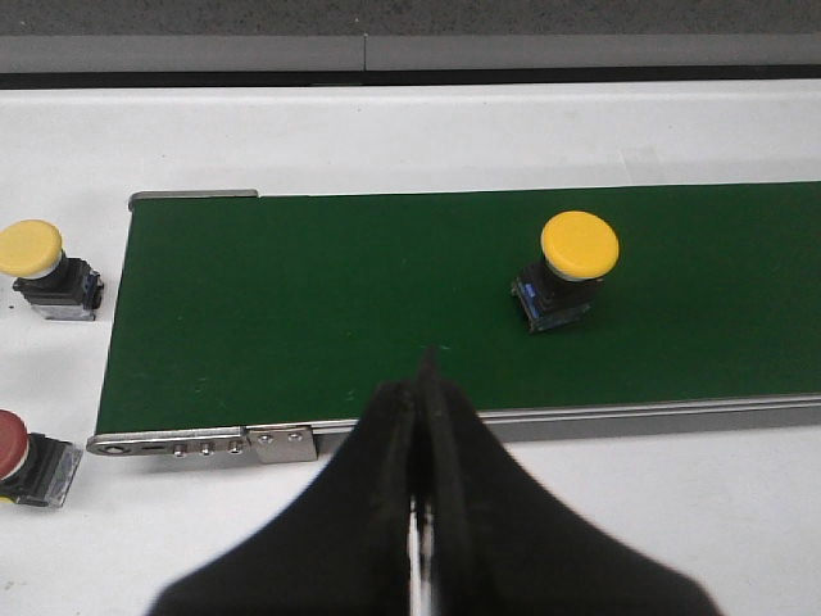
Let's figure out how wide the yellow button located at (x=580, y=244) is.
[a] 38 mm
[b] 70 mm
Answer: a
